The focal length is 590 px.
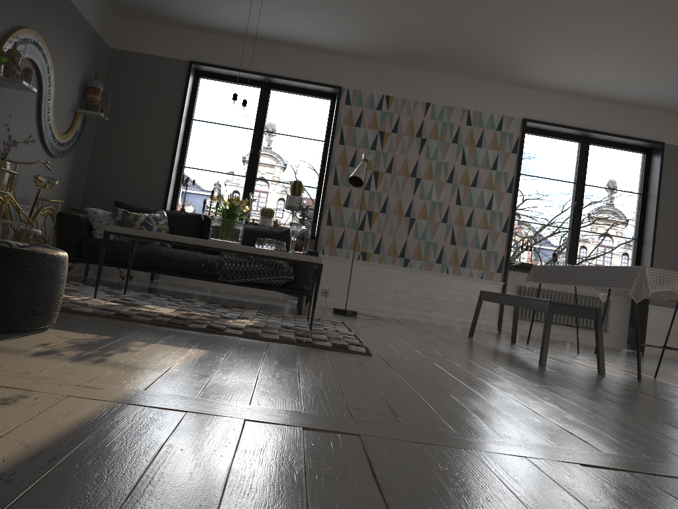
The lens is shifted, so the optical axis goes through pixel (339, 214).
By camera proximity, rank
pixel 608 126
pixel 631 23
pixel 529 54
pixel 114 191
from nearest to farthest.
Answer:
pixel 631 23, pixel 529 54, pixel 114 191, pixel 608 126

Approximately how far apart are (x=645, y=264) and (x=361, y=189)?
3663 millimetres

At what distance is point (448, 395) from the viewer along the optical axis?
2.40 meters

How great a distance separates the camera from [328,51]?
6996mm

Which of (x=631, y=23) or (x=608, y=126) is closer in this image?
(x=631, y=23)

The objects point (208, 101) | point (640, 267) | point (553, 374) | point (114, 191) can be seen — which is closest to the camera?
point (553, 374)

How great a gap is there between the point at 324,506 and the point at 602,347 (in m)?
3.55

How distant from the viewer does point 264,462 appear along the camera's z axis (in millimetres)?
1277

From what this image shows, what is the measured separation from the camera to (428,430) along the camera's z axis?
1.77m

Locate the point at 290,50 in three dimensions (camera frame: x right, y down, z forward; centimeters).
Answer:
(-58, -197, 707)

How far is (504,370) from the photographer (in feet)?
11.5

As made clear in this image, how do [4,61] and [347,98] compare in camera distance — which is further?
[347,98]

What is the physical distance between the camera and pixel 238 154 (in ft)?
124

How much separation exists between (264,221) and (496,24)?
3.33 m

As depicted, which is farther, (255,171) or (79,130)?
(255,171)

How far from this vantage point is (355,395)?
213cm

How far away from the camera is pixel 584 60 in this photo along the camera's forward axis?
6.16m

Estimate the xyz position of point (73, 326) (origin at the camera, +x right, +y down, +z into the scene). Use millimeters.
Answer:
(-1227, 518, 2711)

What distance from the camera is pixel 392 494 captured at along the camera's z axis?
1.21m

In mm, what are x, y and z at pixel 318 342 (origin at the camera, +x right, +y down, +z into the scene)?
(-113, 716, 3284)

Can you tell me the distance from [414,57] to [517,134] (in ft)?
5.29

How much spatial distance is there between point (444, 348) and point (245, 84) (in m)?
4.37

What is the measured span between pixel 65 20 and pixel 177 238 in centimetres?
309
